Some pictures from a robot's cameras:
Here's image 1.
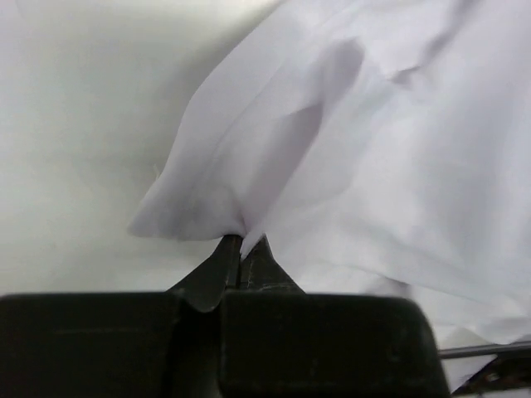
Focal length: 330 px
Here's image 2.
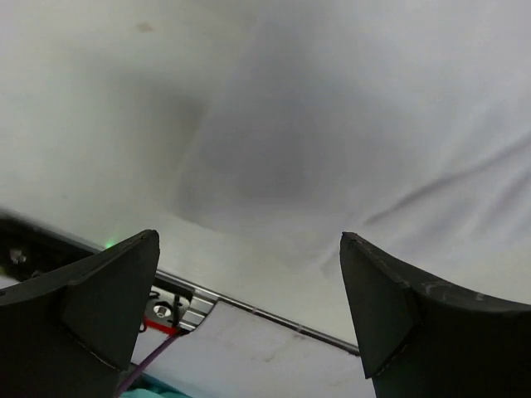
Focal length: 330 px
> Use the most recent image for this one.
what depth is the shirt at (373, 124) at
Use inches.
7.5 inches
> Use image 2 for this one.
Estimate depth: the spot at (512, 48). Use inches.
6.2 inches
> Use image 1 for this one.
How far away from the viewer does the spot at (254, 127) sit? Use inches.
6.8 inches
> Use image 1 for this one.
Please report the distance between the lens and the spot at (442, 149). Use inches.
8.1 inches
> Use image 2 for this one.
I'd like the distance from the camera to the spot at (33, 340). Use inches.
2.7 inches
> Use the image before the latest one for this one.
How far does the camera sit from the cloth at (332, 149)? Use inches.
7.4 inches
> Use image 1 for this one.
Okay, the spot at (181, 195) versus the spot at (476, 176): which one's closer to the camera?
the spot at (181, 195)
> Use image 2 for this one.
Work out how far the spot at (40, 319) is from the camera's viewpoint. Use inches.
2.8 inches
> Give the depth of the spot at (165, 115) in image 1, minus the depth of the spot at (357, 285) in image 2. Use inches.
2.3 inches
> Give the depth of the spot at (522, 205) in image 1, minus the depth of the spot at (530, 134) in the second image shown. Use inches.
1.9 inches
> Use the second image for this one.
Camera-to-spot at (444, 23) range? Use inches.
6.1 inches
